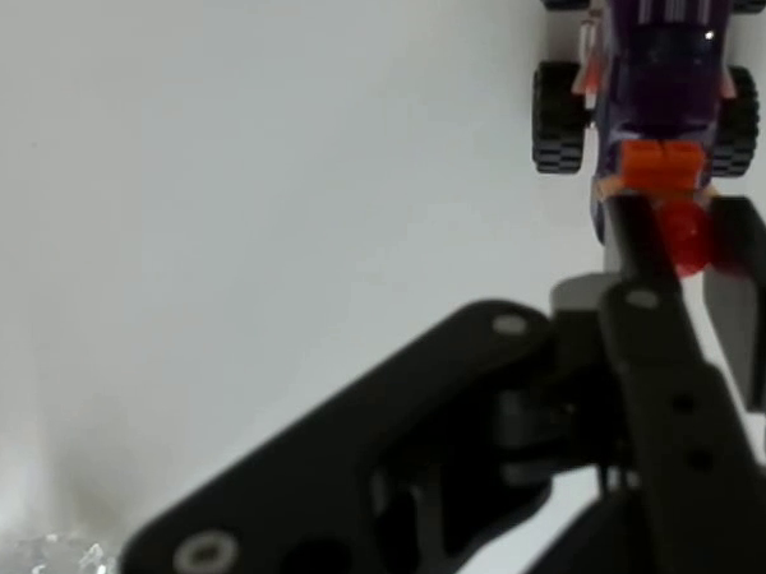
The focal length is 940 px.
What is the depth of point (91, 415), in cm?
27.1
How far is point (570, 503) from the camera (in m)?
0.284
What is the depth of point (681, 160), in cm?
18.6
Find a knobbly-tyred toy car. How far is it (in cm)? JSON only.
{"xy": [654, 87], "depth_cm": 19.1}
